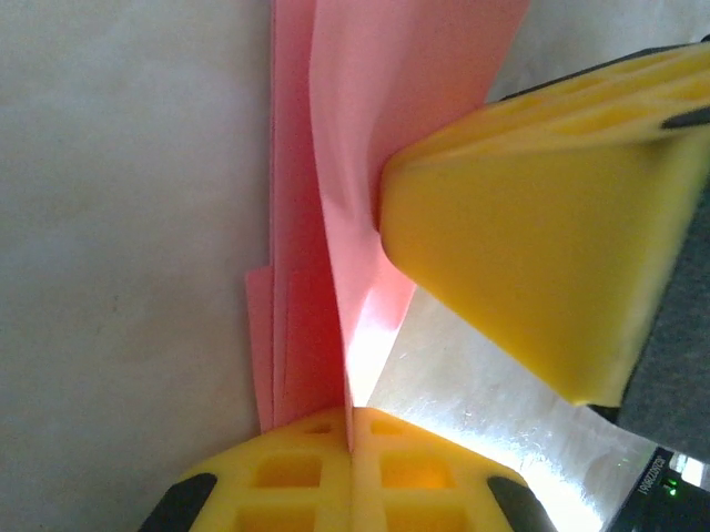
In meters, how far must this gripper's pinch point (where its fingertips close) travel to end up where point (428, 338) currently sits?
0.030

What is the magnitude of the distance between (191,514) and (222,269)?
34 millimetres

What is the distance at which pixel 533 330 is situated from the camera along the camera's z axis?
0.057 m

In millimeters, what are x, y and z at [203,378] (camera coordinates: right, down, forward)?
(-24, 18, 71)

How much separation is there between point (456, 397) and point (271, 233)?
0.080 m

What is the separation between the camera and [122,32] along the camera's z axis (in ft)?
0.176

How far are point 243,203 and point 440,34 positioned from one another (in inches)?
2.12

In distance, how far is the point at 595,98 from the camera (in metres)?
0.069

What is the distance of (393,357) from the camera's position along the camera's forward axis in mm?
102

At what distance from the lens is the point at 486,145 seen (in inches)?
2.48

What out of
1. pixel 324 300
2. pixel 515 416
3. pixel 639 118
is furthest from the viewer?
pixel 515 416

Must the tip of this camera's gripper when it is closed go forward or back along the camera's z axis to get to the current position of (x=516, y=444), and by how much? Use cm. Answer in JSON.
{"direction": "forward", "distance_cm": 6.6}

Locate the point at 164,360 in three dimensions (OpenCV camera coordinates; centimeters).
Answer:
(-2.8, 1.4, 6.6)

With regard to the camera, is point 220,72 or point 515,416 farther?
point 515,416

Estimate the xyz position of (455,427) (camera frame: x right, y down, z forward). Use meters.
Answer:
(0.032, 0.046, 0.128)

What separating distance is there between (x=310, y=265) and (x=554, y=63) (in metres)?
0.098

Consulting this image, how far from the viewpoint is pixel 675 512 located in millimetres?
312

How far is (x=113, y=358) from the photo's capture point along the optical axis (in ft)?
0.200

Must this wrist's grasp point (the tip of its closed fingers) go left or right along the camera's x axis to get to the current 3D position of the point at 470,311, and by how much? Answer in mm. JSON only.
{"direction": "right", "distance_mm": 17}

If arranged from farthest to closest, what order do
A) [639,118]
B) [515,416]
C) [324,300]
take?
1. [515,416]
2. [324,300]
3. [639,118]

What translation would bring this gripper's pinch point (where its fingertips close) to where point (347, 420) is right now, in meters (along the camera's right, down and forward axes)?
(-0.001, -0.008, -0.017)

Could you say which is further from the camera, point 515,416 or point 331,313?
point 515,416

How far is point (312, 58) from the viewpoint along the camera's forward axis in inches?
2.71

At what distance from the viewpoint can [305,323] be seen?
8.0 cm

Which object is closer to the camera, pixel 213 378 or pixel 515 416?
pixel 213 378

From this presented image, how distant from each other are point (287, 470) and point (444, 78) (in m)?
0.081

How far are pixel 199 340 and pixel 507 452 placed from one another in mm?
132
